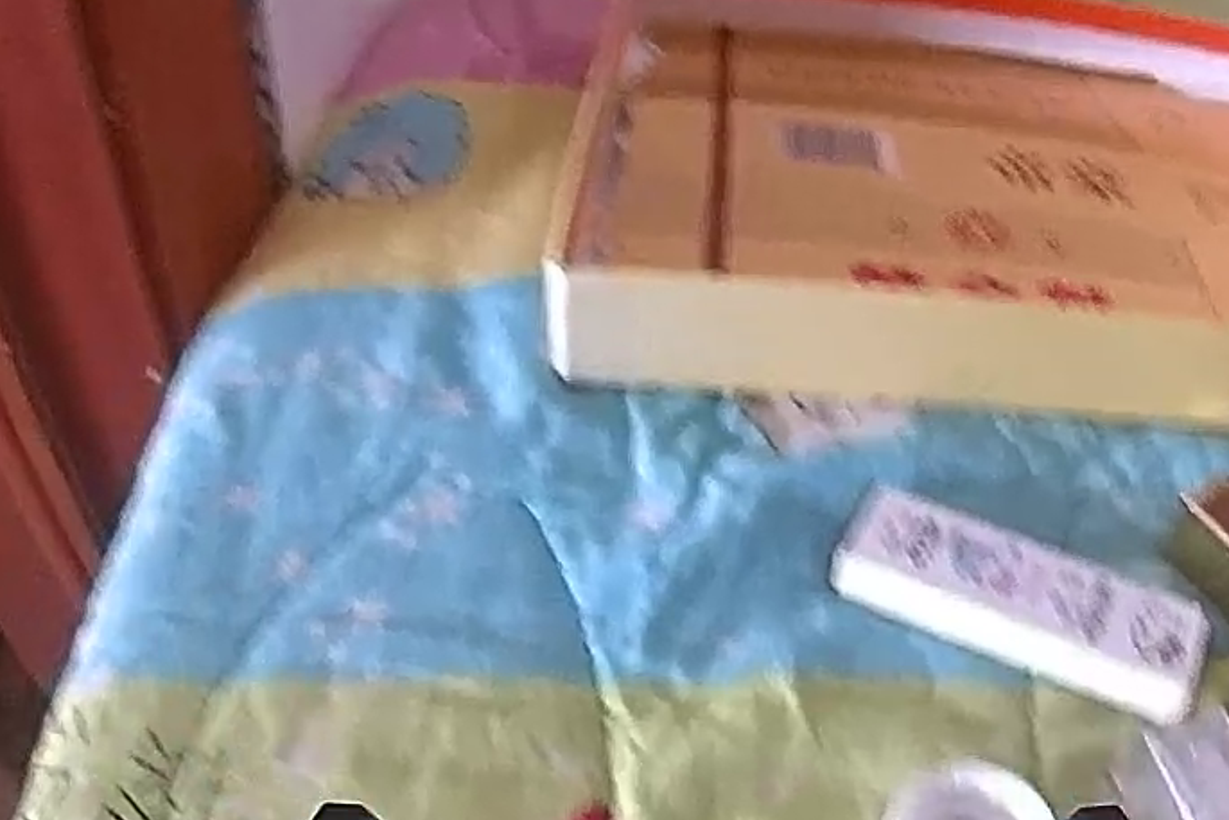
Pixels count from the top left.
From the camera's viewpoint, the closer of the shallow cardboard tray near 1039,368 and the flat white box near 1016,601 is the flat white box.
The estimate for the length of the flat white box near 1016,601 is 8 cm.
